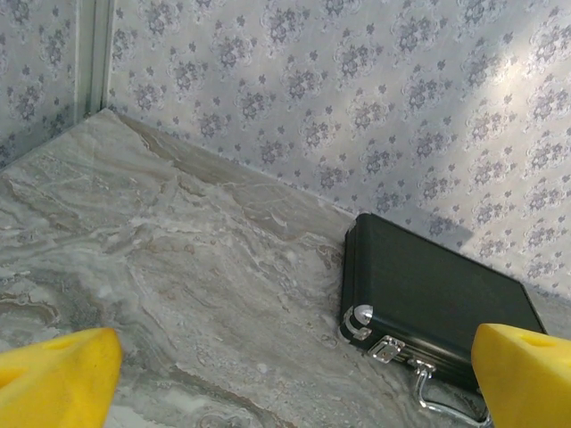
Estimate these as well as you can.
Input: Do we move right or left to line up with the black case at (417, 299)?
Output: right
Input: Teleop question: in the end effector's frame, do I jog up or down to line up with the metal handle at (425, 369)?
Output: down
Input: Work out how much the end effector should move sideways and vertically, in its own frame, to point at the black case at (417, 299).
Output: right 6.0 inches and down 8.1 inches
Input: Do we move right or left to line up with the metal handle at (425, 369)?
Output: right
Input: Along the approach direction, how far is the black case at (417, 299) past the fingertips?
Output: around 10.8 inches
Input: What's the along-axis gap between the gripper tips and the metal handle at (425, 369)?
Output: around 8.5 inches
